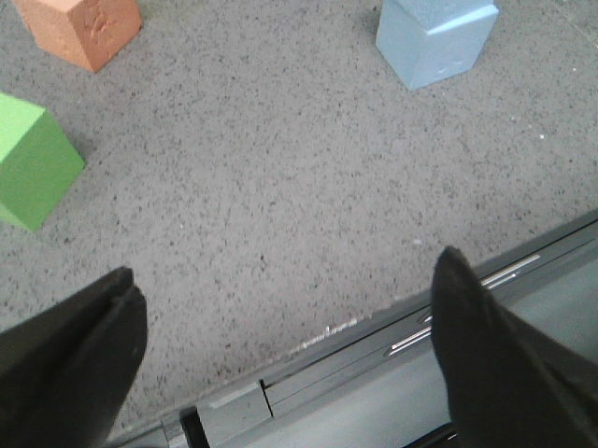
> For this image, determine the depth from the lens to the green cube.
Looks like 281 mm.
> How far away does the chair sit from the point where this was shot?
I can't spot any chair.
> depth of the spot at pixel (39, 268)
I'd say 295 mm.
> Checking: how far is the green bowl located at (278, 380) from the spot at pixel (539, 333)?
I can't spot any green bowl.
